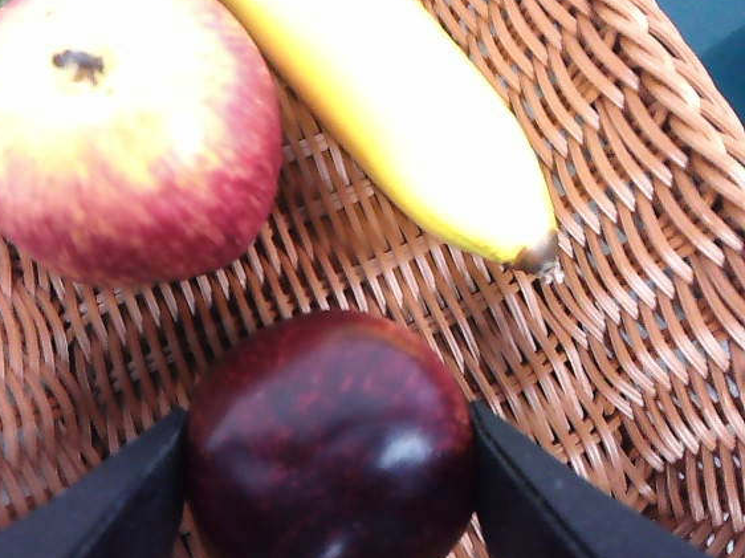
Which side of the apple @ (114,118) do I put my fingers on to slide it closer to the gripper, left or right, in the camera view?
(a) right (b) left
(b)
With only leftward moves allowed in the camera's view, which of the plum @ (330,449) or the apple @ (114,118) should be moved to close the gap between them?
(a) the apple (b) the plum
(b)
